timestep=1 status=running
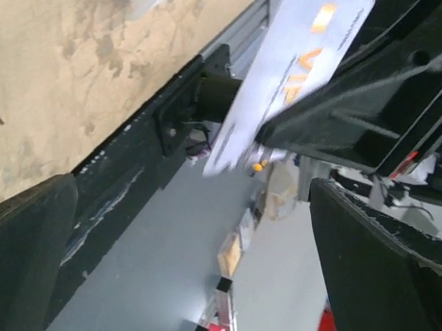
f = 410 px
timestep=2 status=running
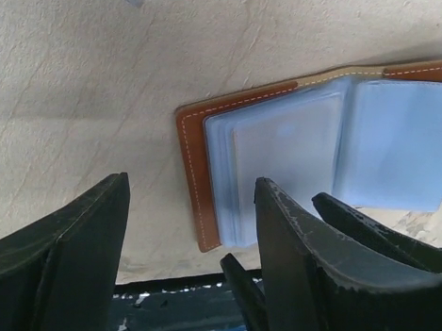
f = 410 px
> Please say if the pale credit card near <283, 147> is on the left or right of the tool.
Right
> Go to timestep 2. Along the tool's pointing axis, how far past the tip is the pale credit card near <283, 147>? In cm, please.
3.7 cm
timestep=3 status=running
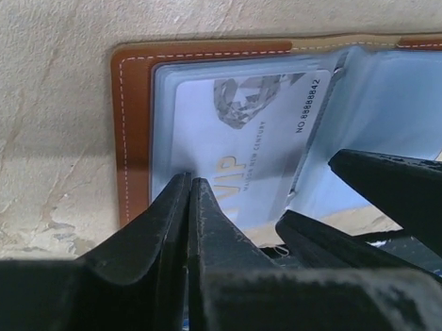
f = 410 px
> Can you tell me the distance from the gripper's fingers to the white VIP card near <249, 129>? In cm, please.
3.0 cm
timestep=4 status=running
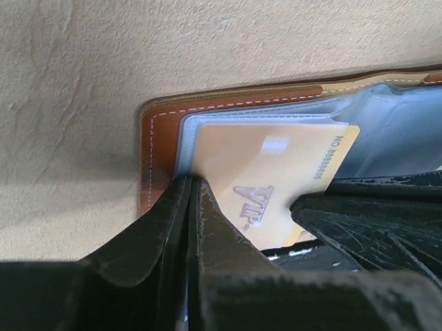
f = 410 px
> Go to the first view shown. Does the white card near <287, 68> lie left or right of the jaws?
Right
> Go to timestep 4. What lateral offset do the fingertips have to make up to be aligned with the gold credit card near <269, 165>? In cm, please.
Right 2.8 cm
